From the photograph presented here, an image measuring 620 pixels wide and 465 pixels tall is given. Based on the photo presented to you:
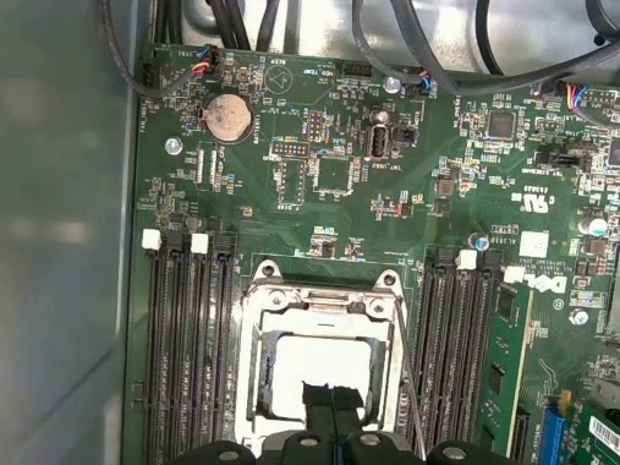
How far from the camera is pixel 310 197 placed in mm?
223

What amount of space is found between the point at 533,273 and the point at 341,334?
9.7 centimetres

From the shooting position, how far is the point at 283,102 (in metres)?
0.217

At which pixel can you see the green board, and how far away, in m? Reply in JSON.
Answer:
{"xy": [317, 164], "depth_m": 0.222}

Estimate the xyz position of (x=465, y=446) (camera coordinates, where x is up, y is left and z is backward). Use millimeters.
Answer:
(-49, -35, -111)

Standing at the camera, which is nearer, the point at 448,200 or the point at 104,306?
the point at 104,306

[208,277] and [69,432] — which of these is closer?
[69,432]

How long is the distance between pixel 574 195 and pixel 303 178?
0.128 m

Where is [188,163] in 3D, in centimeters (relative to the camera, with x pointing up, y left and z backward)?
(3.1, 5.5, -21.9)

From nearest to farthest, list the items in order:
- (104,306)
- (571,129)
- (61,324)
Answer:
(61,324) < (104,306) < (571,129)

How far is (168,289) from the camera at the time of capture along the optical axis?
0.223m

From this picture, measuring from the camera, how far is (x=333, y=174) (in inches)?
8.76

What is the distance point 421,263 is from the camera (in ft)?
0.752

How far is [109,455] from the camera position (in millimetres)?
229

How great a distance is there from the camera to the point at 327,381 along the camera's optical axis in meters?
0.225

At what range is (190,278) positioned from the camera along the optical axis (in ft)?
0.728

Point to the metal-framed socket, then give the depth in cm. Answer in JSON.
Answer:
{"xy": [269, 289], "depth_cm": 22.2}

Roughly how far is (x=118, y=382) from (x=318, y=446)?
0.150 meters

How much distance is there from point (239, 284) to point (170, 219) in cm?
4.3
